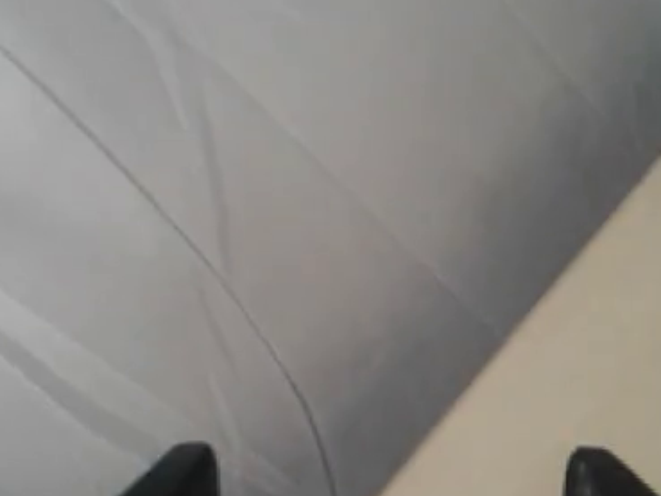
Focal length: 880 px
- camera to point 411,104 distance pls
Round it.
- It's about 0.83 m away.
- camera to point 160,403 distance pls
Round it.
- It's about 0.79 m away.
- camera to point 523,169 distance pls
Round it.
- It's about 0.89 m away.
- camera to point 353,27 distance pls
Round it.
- It's about 0.80 m away.
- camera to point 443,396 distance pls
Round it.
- It's about 0.89 m away.
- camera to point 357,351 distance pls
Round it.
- It's about 0.85 m away.
